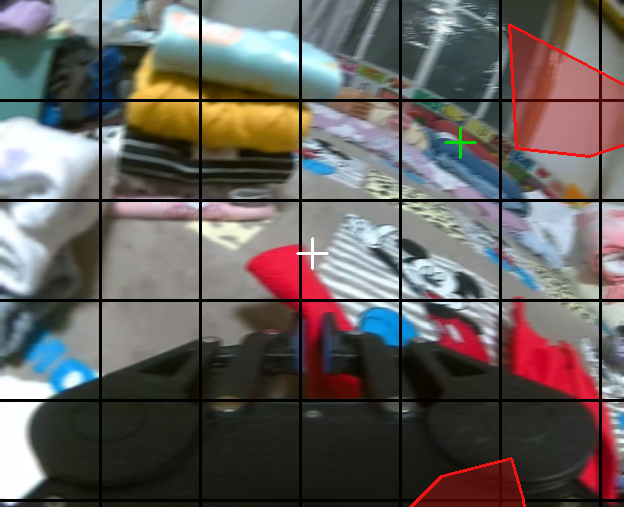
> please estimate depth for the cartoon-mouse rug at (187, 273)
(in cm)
22.0
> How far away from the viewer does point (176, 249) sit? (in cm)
23.9
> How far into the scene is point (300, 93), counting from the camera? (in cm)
24.6
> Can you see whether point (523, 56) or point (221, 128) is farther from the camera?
point (523, 56)
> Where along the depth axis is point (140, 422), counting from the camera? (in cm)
4.6
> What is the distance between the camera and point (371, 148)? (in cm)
108.9
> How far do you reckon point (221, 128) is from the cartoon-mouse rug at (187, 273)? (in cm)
12.8
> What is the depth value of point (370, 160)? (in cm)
96.0
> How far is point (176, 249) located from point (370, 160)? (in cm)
84.7
